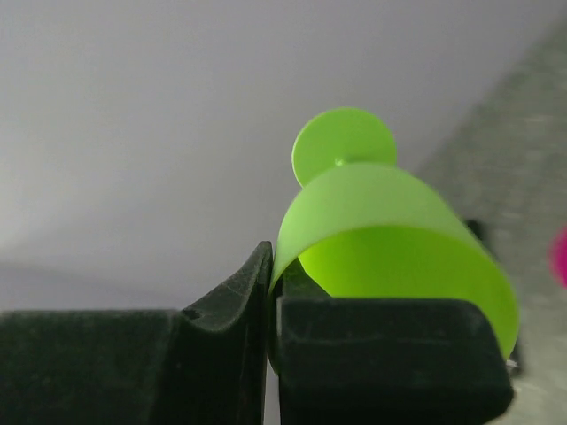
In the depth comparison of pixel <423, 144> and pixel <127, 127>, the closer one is pixel <127, 127>.
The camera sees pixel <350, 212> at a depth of 0.109 metres.
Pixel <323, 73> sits 0.644 metres from the camera.
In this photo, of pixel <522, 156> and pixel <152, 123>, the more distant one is pixel <152, 123>.
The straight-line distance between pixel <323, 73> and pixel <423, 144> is 0.301 metres.
